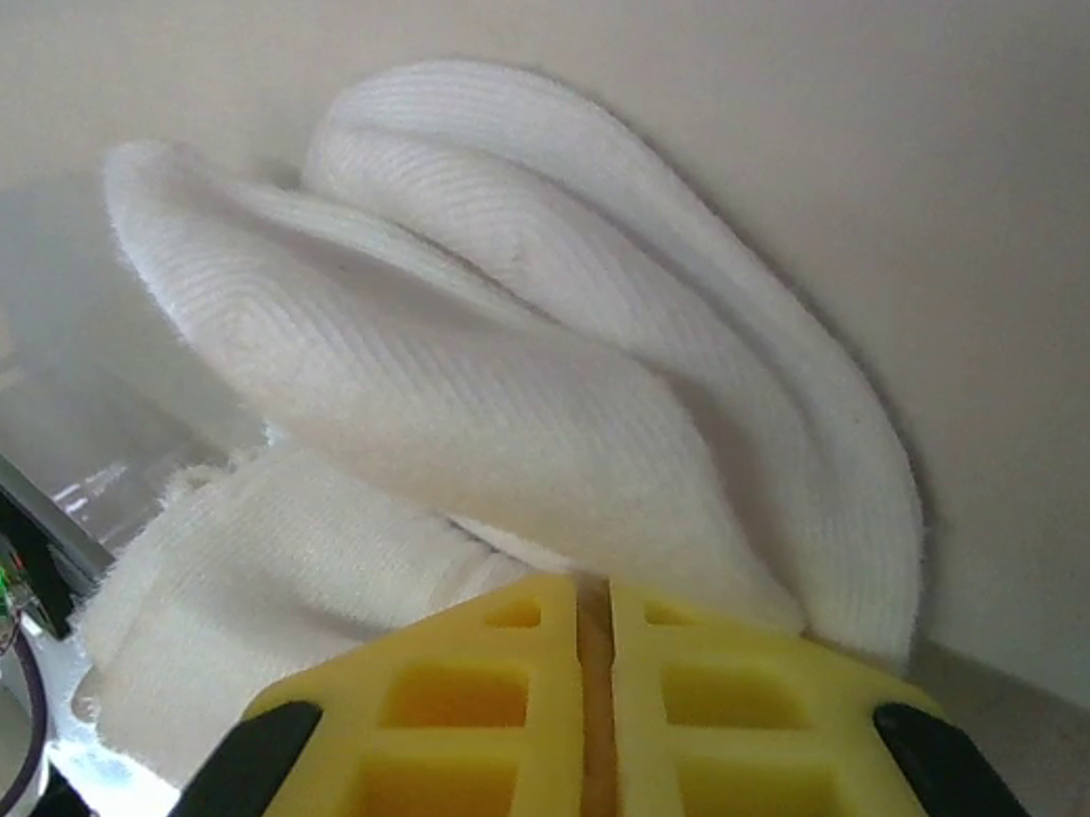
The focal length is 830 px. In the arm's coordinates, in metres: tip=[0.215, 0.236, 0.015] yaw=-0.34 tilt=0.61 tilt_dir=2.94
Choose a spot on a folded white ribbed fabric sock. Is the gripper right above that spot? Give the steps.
Folded white ribbed fabric sock: pixel (552, 361)
Spot straight below the gripper: (628, 578)
Gap right in the picture ≈ -0.001 m
Gap up in the picture ≈ 0.038 m
Picture right, in the arm's axes = (cos(yaw), sin(yaw)) = (cos(-0.34), sin(-0.34)) = (0.943, -0.333)
Picture up, in the arm's axes = (-sin(yaw), cos(yaw)) = (0.333, 0.943)
Move = gap right × picture right + gap up × picture up = -0.001 × (0.943, -0.333) + 0.038 × (0.333, 0.943) = (0.012, 0.036) m
New position = tip + move = (0.215, 0.236) + (0.012, 0.036) = (0.227, 0.272) m
Length of the move = √(0.012² + 0.036²) = 0.038 m
Lined up (within 0.02 m)? 0.038 ≥ 0.02, so no
